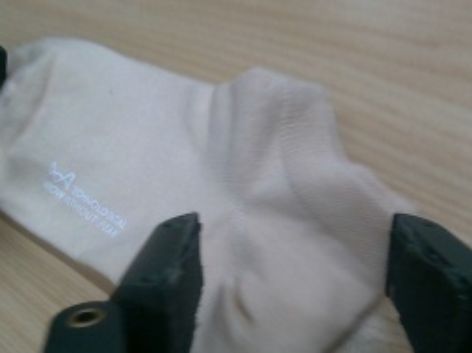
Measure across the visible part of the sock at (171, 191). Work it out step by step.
Real size ≈ 9.1 cm
Edges: (104, 274), (270, 71)
Size in pixels = √((270 - 104)² + (274 - 71)²) = 262 px
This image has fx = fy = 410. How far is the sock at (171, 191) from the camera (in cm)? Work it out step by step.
Depth = focal length × real size / size in pixels = 410 × 9.1 / 262 = 14.2 cm
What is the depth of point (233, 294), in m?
0.101
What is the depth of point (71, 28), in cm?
21.4
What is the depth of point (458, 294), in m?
0.068
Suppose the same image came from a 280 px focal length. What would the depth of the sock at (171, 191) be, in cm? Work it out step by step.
Depth = focal length × real size / size in pixels = 280 × 9.1 / 262 = 9.7 cm
